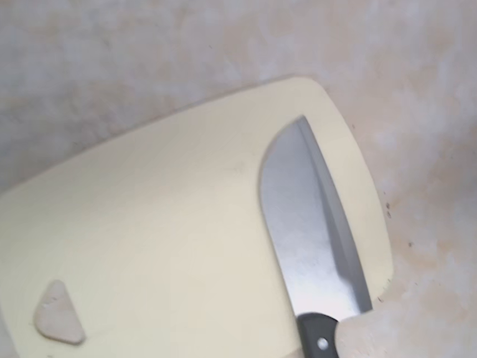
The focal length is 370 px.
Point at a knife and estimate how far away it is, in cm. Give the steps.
Pixel: (305, 218)
Edge pixels: (296, 317), (369, 297)
Span in pixels = √((369 - 296)² + (317 - 297)²) = 76 px
Actual span ≈ 6.1 cm
Depth = focal length · actual span / span in pixels = 370 · 6.1 / 76 = 29.7 cm
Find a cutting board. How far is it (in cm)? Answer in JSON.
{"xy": [139, 223], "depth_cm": 27.7}
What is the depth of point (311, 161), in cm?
29.9
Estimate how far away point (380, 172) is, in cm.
31.3
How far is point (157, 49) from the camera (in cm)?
28.6
